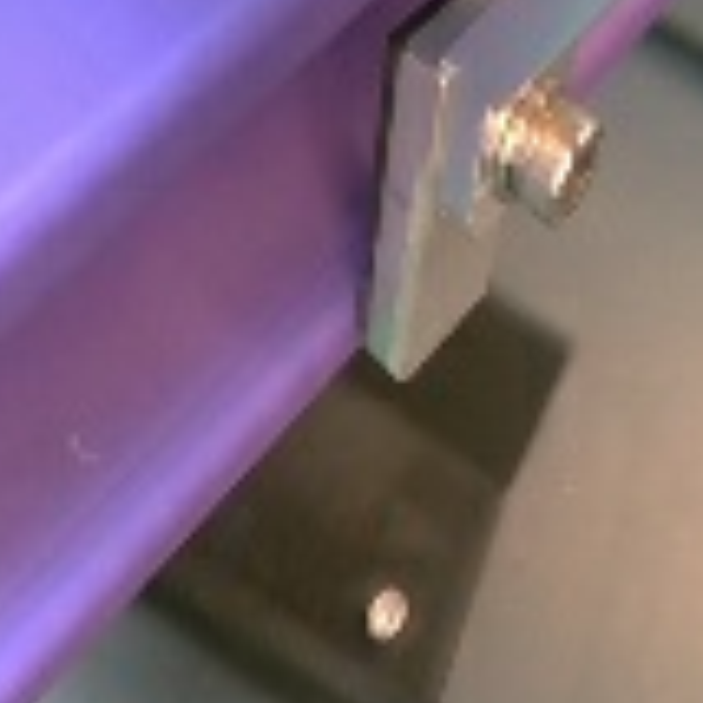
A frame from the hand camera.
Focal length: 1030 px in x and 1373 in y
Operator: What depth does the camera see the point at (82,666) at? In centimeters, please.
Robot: 29.3
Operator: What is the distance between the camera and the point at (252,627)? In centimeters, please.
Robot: 24.9
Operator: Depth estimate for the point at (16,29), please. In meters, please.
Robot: 0.099
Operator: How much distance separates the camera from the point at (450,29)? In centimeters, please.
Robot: 12.6
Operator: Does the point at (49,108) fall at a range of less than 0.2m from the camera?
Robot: Yes.
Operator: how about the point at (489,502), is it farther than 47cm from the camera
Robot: No.
